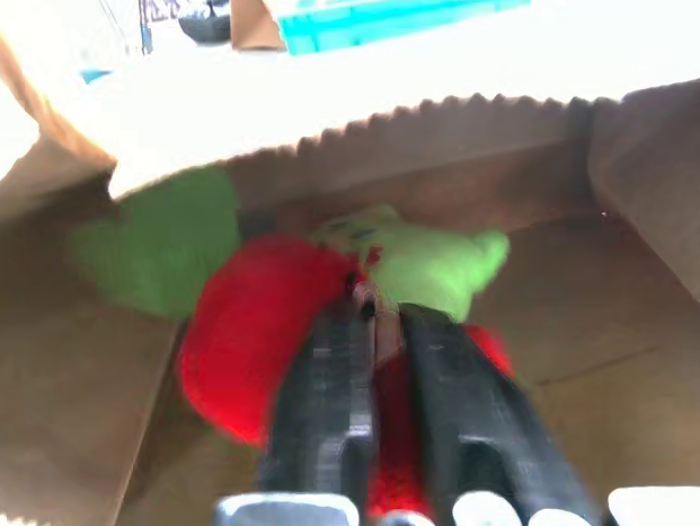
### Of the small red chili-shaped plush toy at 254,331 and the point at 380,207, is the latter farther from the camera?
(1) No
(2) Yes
2

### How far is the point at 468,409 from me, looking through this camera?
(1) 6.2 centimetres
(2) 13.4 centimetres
1

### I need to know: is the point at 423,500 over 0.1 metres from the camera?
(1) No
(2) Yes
1

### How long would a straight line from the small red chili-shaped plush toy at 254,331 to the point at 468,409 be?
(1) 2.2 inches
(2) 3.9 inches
1

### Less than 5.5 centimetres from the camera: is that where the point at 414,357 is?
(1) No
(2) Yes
1

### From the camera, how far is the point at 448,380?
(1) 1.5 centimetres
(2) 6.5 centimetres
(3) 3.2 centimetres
2

